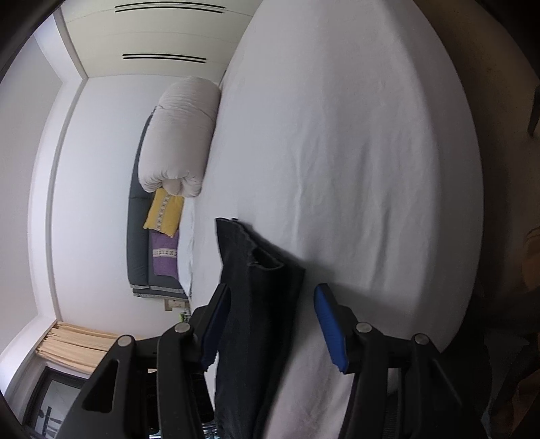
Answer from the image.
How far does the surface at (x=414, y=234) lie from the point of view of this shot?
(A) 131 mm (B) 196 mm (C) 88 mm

(C) 88 mm

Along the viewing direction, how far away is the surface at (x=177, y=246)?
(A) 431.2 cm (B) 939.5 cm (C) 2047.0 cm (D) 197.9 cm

(D) 197.9 cm

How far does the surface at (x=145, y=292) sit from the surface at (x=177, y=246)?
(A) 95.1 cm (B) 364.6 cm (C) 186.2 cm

(A) 95.1 cm

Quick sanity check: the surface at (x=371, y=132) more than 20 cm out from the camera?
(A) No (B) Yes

(A) No

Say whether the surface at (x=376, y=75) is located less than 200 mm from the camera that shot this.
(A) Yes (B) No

(A) Yes

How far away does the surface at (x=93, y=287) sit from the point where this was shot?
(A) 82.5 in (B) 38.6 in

(A) 82.5 in

